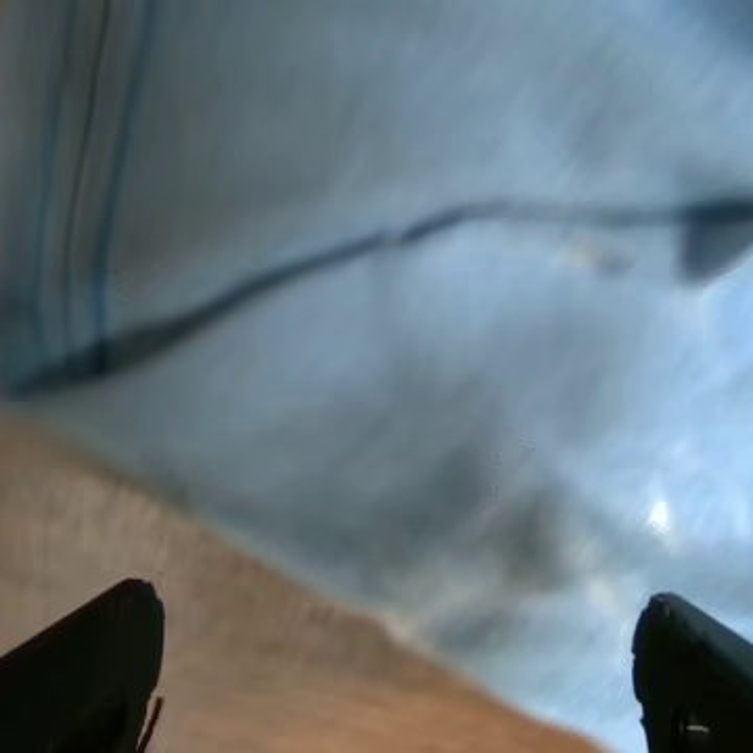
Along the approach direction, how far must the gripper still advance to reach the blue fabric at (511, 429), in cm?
3.1 cm more.
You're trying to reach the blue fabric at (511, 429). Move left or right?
For the blue fabric at (511, 429), it's right.
